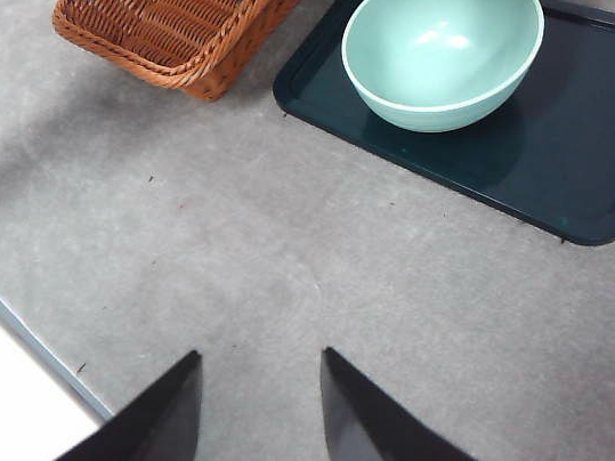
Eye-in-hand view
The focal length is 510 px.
Query: which side of the image does the tray near column 537, row 159 need to move toward to line up with the gripper?
Result: Left
Query: If the teal bowl near column 438, row 47 stays perfectly still, does the gripper have to move to the right to line up with it? Answer yes or no.
Result: Yes
Query: In this photo, which way must the teal bowl near column 438, row 47 travel vertically to reach the tray near column 537, row 159: up or down?
Result: Down
Query: Does a forward translation of 0.5 m carry the gripper's fingertips past the point level with the tray near column 537, row 159? Answer yes or no.
Result: Yes
